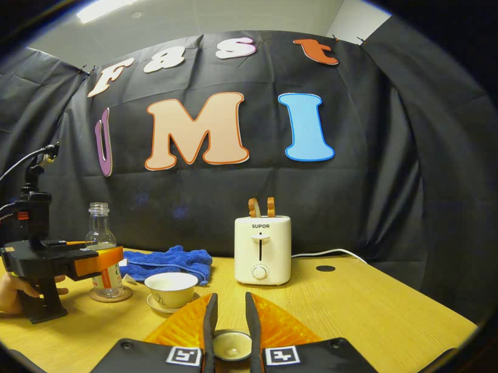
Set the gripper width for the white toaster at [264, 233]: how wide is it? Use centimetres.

12.4

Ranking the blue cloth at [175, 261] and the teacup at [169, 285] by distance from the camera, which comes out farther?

blue cloth

